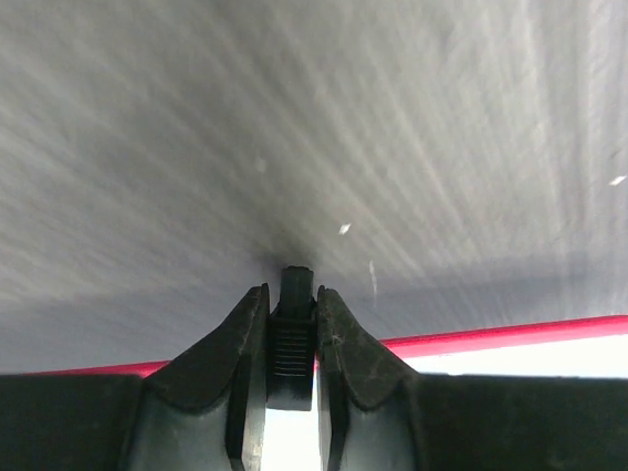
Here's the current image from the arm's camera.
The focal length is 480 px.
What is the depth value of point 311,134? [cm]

10.1 centimetres.

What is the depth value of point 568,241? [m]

Its depth is about 0.156 metres.

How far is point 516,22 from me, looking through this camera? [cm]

Estimated at 8.3 centimetres.

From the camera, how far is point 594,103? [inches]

4.0 inches.

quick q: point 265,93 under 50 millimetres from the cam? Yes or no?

no

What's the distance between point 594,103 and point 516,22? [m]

Approximately 0.033 metres.

